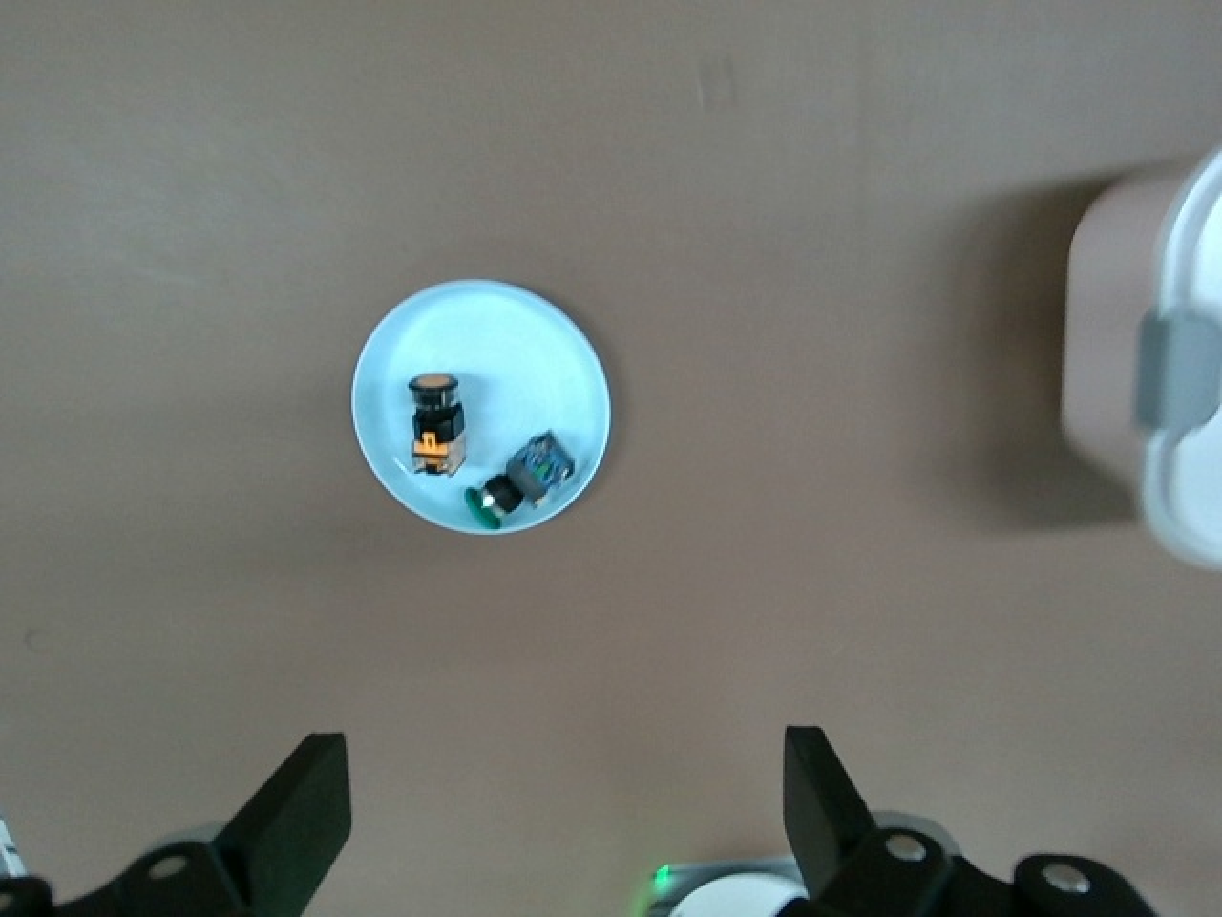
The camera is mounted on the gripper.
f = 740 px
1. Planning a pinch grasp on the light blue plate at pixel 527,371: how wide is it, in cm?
18 centimeters.
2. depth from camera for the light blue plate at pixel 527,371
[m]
0.53 meters.
